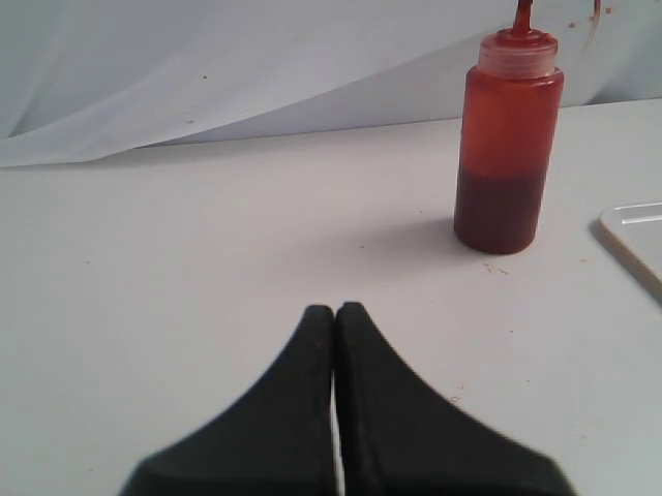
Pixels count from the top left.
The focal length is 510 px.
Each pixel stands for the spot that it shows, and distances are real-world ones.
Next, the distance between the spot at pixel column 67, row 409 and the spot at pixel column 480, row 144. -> 359 millimetres
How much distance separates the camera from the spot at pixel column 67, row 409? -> 344 millimetres
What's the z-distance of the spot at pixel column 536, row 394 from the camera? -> 329 millimetres
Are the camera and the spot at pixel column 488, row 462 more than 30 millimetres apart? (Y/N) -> Y
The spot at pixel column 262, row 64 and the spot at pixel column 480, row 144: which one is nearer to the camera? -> the spot at pixel column 480, row 144
